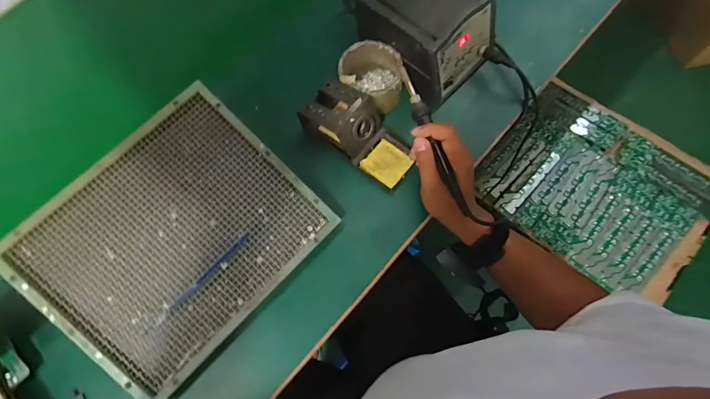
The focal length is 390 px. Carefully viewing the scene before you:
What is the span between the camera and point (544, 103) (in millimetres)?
988

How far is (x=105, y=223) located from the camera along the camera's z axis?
47.0 centimetres

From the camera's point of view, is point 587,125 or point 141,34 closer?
point 141,34

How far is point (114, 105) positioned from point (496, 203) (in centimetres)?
86.1

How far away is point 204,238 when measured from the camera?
0.48 metres

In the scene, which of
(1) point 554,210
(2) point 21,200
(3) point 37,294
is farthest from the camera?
(1) point 554,210

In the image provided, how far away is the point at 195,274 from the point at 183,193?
99mm

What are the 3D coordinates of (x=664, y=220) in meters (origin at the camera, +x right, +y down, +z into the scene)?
(0.732, 0.050, 0.884)

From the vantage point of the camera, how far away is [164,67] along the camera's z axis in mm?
814

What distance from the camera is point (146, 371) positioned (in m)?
0.46

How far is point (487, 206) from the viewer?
0.95 meters

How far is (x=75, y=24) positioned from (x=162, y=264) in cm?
56.9

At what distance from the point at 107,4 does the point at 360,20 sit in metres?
0.53

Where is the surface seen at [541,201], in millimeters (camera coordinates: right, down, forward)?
(456, 4, 929)

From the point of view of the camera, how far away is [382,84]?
1.866 ft

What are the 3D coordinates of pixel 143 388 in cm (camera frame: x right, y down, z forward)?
(-23.4, 21.0, 45.4)

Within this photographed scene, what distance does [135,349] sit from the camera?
1.509 ft

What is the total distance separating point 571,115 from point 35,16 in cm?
117.1

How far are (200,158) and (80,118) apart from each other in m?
0.45

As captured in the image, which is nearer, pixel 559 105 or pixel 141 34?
pixel 141 34

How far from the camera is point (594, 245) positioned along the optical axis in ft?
2.91

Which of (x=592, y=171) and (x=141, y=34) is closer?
(x=141, y=34)

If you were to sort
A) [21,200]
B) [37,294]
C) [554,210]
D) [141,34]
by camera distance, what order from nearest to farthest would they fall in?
[37,294] → [21,200] → [141,34] → [554,210]
